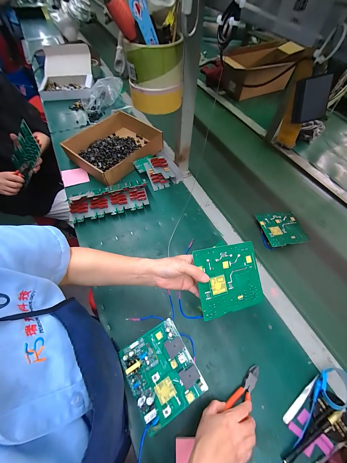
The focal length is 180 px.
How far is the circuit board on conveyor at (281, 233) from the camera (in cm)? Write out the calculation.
Endpoints: (263, 241), (305, 233)
Actual span ≈ 13.1 cm
Span in the image = √((305 - 263)² + (241 - 233)²) = 43 px
Distance = focal length × actual span / span in the image = 180 × 13.1 / 43 = 54.8 cm
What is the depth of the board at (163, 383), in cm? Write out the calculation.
Endpoints: (139, 337), (180, 413)
Actual span ≈ 15.3 cm
Span in the image = √((180 - 139)² + (413 - 337)²) = 86 px
Distance = focal length × actual span / span in the image = 180 × 15.3 / 86 = 32.0 cm
